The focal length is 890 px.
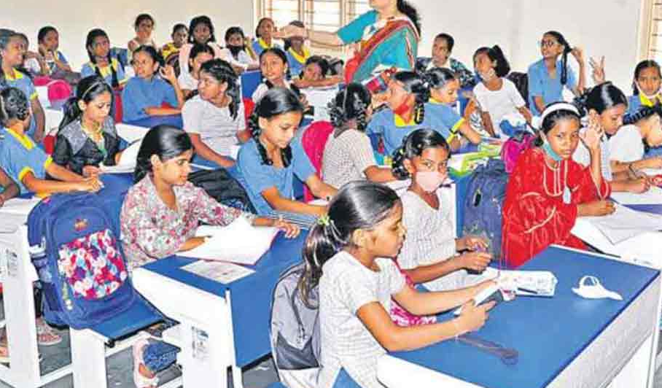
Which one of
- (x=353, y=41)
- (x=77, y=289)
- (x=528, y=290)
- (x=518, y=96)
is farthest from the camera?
(x=518, y=96)

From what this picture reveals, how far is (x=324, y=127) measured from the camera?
4873 millimetres

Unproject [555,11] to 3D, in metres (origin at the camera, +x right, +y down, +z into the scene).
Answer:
(2.27, -1.85, 9.10)

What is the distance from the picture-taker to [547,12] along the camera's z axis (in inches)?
360

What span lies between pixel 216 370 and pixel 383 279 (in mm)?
761

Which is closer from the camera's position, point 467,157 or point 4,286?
point 4,286

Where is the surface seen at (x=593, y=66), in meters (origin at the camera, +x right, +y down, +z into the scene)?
(2.03, -0.99, 7.00)

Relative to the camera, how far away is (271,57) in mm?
6485

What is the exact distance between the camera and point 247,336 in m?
2.98

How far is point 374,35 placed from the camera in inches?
199

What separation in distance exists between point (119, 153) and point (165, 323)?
1.35m

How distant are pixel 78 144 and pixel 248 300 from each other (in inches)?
71.6

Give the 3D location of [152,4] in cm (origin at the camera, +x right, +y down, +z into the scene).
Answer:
(-219, -233, 1084)

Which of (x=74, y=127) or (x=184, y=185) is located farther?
(x=74, y=127)

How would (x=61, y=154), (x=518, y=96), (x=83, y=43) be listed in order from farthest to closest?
(x=83, y=43) > (x=518, y=96) > (x=61, y=154)

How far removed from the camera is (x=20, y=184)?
4179 mm

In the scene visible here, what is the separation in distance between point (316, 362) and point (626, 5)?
273 inches

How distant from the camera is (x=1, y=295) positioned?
4.44 meters

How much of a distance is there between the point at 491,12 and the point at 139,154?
6.59 meters

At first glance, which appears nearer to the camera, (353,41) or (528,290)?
(528,290)

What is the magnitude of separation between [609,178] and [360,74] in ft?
5.02

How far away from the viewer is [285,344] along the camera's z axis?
9.17 feet

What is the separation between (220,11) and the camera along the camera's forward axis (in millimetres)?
11473
